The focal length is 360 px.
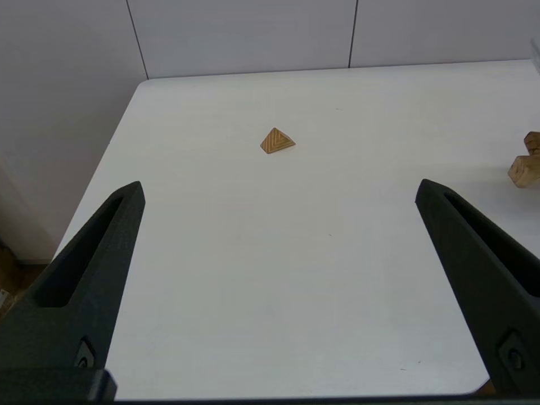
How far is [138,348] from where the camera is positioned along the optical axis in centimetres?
32.0

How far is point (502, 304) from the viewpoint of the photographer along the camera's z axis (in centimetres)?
8.0

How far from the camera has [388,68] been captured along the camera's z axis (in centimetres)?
70.8

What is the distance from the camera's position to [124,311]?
34.6 centimetres

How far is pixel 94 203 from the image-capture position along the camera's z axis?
0.46 metres

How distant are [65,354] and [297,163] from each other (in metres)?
0.45

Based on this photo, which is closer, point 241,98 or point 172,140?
point 172,140

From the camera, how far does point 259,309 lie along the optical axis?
346 mm

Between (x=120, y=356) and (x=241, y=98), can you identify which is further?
(x=241, y=98)

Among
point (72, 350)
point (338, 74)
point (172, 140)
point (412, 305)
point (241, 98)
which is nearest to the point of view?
point (72, 350)

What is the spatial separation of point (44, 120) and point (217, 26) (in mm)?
444

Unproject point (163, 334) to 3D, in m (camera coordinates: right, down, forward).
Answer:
(-0.099, 0.122, 0.329)

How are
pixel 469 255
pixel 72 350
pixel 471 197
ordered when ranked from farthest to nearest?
pixel 471 197, pixel 469 255, pixel 72 350

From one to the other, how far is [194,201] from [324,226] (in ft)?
0.54

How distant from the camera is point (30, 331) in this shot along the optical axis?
6.6cm

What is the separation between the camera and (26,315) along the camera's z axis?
0.07 meters

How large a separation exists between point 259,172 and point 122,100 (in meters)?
0.43

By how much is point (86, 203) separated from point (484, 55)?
2.464 feet

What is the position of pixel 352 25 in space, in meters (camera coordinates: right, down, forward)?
(0.149, -0.319, 0.661)

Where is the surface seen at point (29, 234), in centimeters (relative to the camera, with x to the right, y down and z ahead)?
(-76.2, 10.2, 111.7)

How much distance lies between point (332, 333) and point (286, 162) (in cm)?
25.2

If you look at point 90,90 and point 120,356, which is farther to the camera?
point 90,90

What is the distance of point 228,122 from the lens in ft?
1.92
